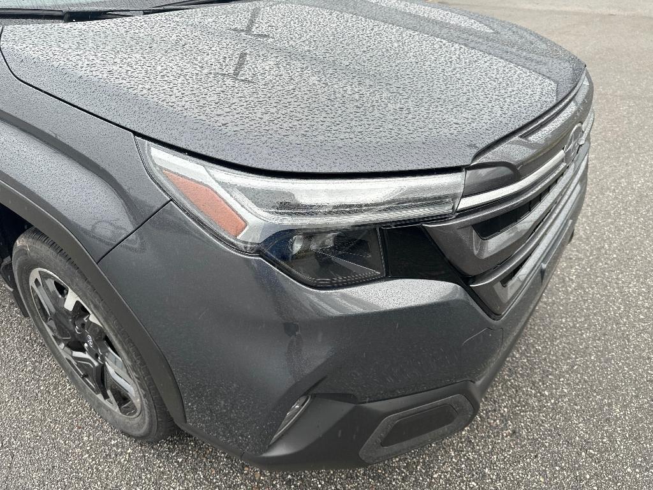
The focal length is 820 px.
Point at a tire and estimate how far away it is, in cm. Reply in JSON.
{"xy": [87, 339], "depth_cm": 205.9}
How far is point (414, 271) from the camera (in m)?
1.629
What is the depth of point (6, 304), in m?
2.715
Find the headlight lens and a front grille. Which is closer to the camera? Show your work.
Headlight lens: at (303, 212), depth: about 156.7 cm
Front grille: at (520, 212), depth: about 179.6 cm
Depths: 156.7 < 179.6
Closer to the camera: headlight lens
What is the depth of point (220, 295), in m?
1.600
